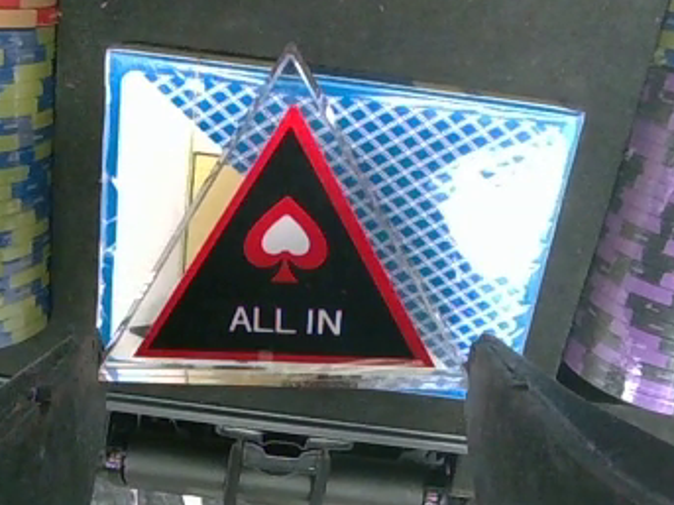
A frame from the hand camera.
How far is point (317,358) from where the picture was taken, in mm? The camera is 133mm from point (317,358).
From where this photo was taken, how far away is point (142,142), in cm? Its depth is about 14.6cm.
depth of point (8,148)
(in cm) I'd say 14.4cm.
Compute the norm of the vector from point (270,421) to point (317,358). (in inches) roughly 2.1in
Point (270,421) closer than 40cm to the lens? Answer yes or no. Yes.
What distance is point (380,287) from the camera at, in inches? I'd say 5.1in.
